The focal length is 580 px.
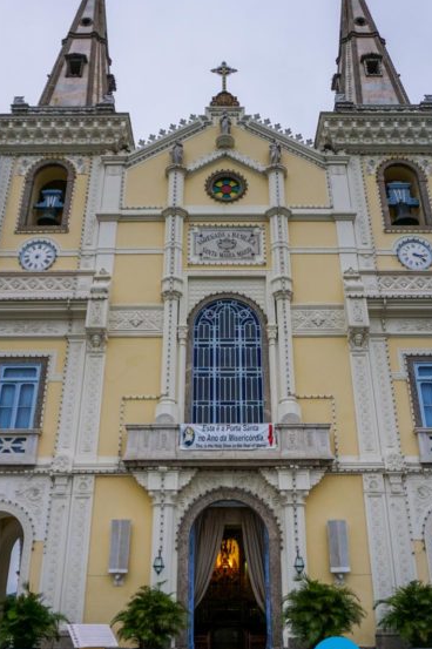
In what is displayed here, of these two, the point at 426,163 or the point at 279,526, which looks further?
the point at 426,163

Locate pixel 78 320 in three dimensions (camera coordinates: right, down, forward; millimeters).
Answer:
(-3988, -100, 16784)

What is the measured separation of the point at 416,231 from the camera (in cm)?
1829

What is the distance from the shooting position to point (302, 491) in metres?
14.3

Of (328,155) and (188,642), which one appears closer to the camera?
(188,642)

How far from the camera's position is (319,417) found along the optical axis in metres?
15.5

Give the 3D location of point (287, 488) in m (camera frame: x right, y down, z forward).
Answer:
(1.78, 4.11, 14.34)

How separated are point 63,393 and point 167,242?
5.58m

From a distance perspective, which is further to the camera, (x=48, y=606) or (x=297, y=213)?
(x=297, y=213)

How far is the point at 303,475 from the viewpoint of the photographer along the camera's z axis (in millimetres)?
14423

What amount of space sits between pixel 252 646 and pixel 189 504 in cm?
469

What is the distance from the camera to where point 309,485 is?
14.4 metres

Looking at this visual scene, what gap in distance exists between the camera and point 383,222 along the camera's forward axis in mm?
18499

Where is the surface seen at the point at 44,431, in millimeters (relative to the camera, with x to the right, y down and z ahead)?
(-4574, 2844, 15385)

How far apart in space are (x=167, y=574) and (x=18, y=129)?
15086 mm

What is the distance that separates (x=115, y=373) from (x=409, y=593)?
30.0ft

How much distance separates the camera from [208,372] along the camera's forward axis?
16323 millimetres

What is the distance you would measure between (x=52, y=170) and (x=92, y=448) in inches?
402

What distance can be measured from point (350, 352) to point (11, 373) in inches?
376

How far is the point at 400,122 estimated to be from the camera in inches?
777

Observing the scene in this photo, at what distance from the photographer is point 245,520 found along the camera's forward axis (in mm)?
15288
